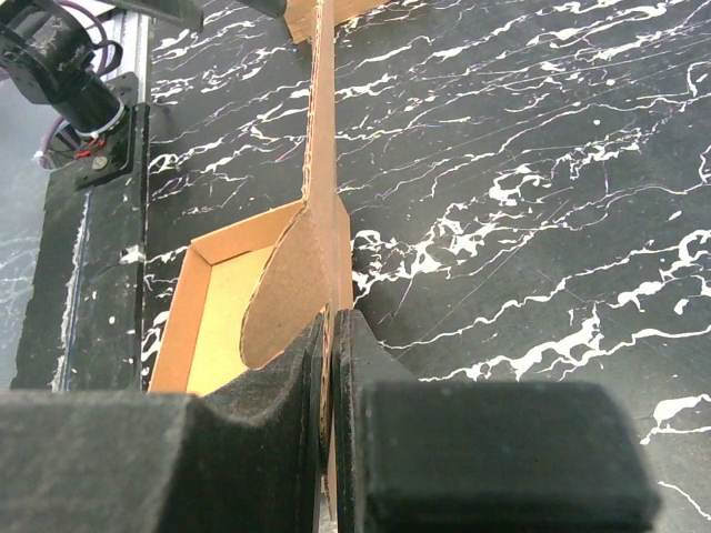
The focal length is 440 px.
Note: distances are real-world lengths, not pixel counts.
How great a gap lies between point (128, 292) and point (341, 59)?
332 millimetres

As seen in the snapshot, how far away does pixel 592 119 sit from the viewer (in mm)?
354

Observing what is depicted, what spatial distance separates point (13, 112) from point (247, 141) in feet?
1.445

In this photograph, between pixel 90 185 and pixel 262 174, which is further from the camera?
pixel 90 185

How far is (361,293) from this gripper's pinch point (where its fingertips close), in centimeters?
18.0

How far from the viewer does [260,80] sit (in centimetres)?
50.5

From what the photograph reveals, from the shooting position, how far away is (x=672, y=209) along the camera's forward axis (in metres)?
0.299

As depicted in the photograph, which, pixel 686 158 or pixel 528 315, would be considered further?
pixel 686 158

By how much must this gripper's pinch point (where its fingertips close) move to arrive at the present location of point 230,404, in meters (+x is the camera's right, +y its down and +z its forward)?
(-0.013, 0.005, -0.077)

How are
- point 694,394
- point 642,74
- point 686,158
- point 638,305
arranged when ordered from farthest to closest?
point 642,74 > point 686,158 > point 638,305 > point 694,394

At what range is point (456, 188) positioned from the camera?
1.166ft

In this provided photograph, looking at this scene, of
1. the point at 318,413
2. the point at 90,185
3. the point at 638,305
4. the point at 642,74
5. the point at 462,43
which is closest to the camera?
the point at 318,413

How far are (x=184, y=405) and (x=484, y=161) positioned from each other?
36.0 cm

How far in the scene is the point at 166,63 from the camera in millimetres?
587

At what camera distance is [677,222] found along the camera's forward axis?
293 mm

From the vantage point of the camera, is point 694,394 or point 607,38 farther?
point 607,38

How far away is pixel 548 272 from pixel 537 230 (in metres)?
0.036

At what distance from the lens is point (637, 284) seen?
0.917ft

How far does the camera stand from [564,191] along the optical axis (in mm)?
327

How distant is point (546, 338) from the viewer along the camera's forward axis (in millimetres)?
278

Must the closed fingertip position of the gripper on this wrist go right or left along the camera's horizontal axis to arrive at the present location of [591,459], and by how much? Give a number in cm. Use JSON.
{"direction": "right", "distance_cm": 2.5}

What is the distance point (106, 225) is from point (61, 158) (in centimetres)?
16.4

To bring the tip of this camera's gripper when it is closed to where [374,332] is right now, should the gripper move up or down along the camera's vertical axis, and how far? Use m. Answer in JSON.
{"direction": "down", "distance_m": 0.027}

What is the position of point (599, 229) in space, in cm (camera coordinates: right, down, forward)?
(17.1, -2.9, 30.5)

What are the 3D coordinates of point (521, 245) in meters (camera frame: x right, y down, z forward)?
(0.119, -0.018, 0.315)

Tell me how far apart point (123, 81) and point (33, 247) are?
0.261m

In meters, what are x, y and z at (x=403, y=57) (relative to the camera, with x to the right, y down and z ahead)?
(0.050, -0.225, 0.457)
